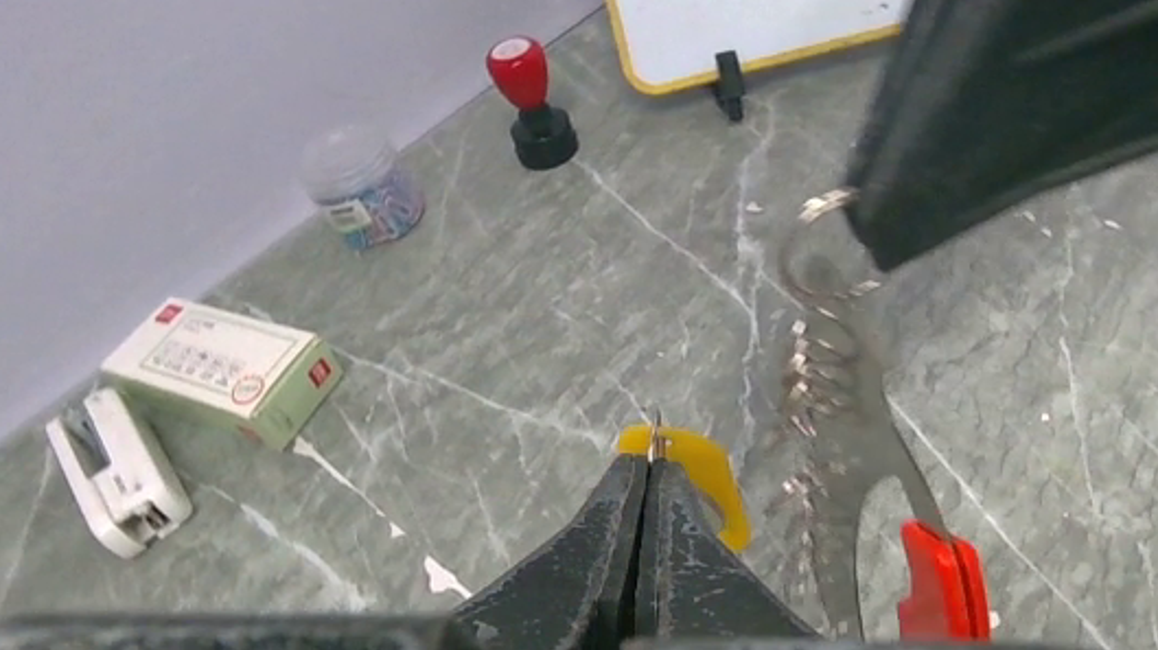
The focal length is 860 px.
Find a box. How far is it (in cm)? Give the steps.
Location: (211, 364)
Edges: (204, 421), (240, 316)
Apparent size = sqrt((240 - 204)^2 + (421 - 316)^2) = 111 px
True size: about 5.9 cm
Distance from the camera = focal length * true size / apparent size = 860 * 5.9 / 111 = 45.7 cm
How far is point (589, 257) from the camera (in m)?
0.492
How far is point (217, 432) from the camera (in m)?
0.459
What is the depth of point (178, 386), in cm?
43.3
